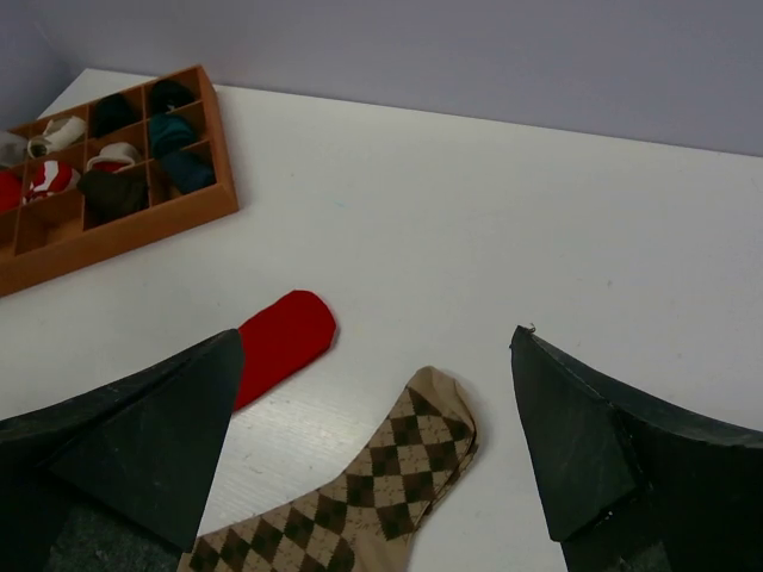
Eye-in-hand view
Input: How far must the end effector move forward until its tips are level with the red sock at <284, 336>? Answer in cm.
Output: The red sock at <284, 336>: 18 centimetres.
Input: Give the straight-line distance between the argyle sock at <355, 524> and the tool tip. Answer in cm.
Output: The argyle sock at <355, 524> is 29 centimetres away.
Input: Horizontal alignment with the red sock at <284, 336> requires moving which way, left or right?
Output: Left, no doubt.
